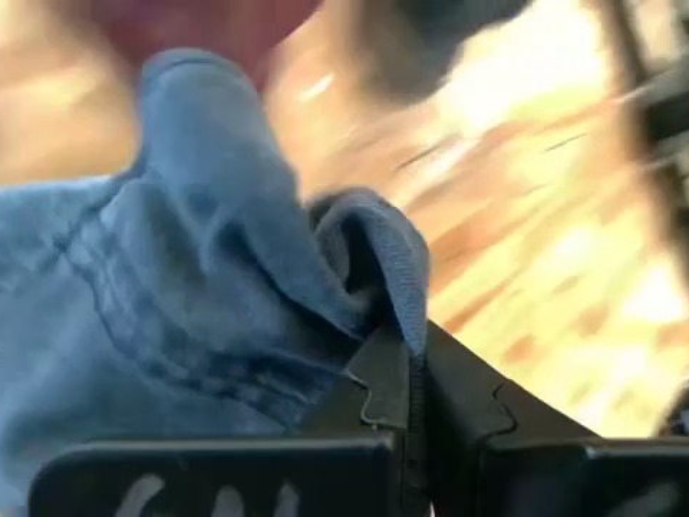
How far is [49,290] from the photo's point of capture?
20.2cm

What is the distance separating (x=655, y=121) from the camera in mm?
644

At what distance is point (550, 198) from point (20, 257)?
0.490m

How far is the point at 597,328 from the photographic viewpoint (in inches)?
21.52

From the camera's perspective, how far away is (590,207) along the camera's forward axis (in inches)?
21.81

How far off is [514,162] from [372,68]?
0.191 m

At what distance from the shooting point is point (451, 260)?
0.435 metres

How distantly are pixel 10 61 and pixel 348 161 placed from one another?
22.4cm

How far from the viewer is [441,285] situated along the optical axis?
1.401 ft

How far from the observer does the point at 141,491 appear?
3.5 cm

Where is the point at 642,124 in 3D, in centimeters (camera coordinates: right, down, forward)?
(42.4, -19.1, 63.1)

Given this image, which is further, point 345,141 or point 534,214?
point 534,214

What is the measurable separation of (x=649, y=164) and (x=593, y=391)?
33.9 cm

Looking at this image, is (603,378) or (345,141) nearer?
(345,141)

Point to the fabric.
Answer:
(201, 316)

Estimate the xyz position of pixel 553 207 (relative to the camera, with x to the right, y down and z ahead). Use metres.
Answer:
(0.240, -0.059, 0.518)

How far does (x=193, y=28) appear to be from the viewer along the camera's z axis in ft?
1.020

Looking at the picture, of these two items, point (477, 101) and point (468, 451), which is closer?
point (468, 451)
